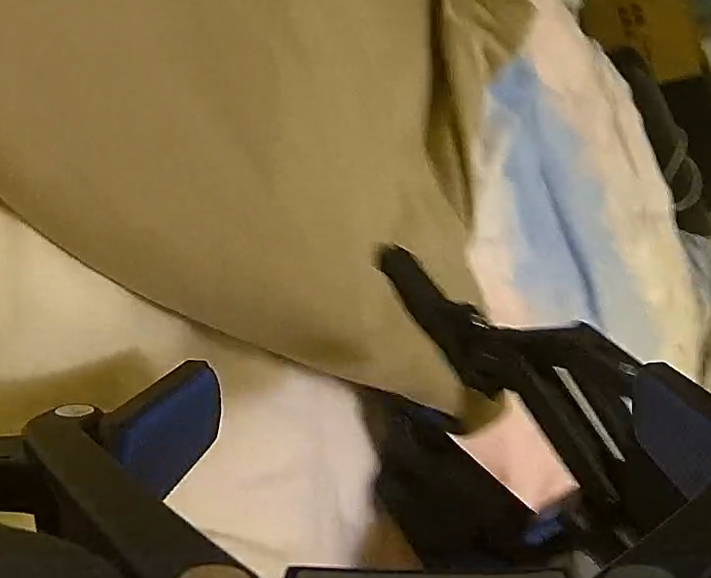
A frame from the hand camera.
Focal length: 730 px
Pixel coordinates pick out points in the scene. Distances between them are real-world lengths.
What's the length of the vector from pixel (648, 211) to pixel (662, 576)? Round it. distance from pixel (648, 211) to pixel (662, 576) is roughly 80 centimeters
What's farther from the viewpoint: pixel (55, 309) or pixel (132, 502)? Between pixel (55, 309) and pixel (132, 502), the one lying at greater depth is pixel (55, 309).
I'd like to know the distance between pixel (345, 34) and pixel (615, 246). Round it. Measured in 3D, the distance from pixel (345, 34) to pixel (615, 246) is 48 centimeters.
